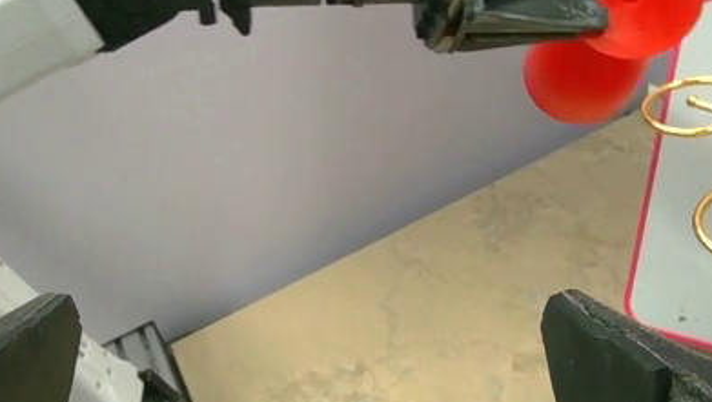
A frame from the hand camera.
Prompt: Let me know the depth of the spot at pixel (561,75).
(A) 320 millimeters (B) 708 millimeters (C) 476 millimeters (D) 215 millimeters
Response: C

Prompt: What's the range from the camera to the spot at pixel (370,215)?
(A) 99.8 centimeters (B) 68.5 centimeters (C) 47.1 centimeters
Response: A

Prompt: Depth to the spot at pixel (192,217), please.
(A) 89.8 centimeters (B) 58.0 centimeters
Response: A

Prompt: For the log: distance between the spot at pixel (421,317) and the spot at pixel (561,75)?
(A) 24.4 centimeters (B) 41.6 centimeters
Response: B

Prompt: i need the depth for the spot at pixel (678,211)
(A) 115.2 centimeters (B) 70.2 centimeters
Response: B

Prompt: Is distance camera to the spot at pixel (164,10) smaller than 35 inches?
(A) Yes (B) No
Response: A

